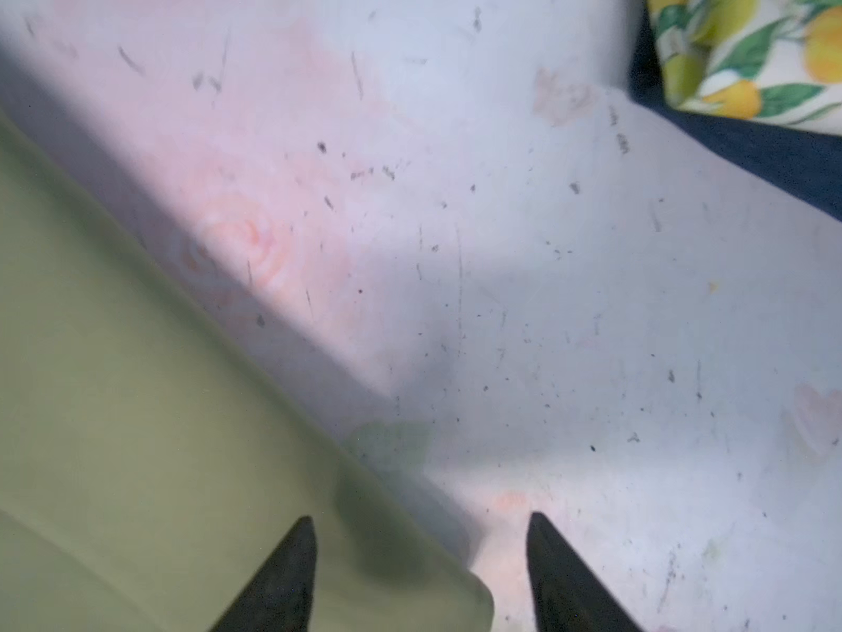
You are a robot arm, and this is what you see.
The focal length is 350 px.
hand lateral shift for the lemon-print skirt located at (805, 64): Right 12.6 centimetres
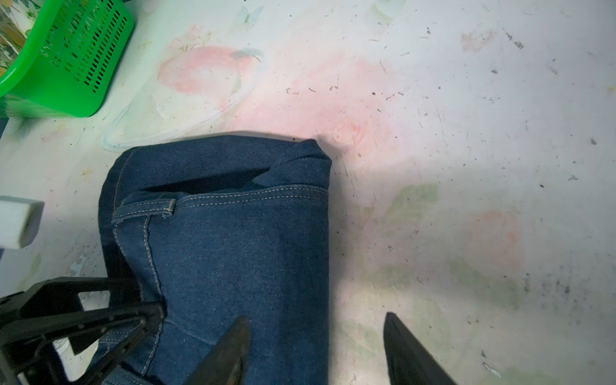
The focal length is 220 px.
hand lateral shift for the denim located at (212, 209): Left 7.7 centimetres
